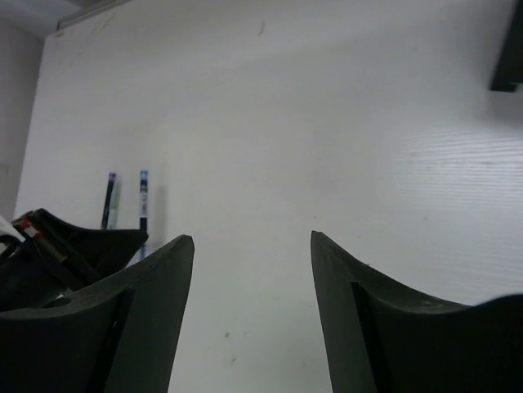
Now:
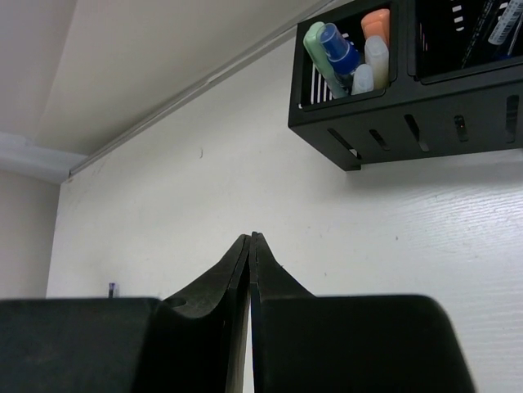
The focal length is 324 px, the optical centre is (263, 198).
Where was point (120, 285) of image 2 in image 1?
[124, 177]
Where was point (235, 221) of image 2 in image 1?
[301, 128]
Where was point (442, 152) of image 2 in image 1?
out of view
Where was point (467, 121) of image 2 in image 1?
out of view
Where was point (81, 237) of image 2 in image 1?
[73, 109]
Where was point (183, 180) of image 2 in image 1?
[229, 60]
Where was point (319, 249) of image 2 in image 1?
[422, 186]
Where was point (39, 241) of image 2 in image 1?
[15, 104]
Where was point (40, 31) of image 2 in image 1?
out of view
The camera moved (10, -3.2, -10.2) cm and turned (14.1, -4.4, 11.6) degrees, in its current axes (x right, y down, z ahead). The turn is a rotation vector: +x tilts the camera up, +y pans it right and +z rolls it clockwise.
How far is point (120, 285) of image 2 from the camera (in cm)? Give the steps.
Same point in image 1: (124, 177)
Lens distortion: small
With the camera's turn undone = (124, 177) rotated by (-14.1, 4.4, -11.6) degrees = (156, 282)
Shift in x = 156 - 120 = 36 px
Pixels from centre = 156 - 263 = -107 px
Depth = (focal length * move right - pixels from centre * move ahead) / shift = (324 * 10 - (-107) * (-10.2)) / 36 = (3240 - 1091.4) / 36 = 2148.6 / 36 = 59.7 cm
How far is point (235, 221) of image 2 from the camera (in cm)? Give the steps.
Same point in image 1: (301, 128)
Lens distortion: small
With the camera's turn undone = (301, 128) rotated by (-14.1, 4.4, -11.6) degrees = (318, 199)
Shift in x = 318 - 235 = 83 px
Pixels from centre = 318 - 263 = 55 px
Depth = (focal length * move right - pixels from centre * move ahead) / shift = (324 * 10 - 55 * (-10.2)) / 83 = (3240 - (-561)) / 83 = 3801 / 83 = 45.8 cm
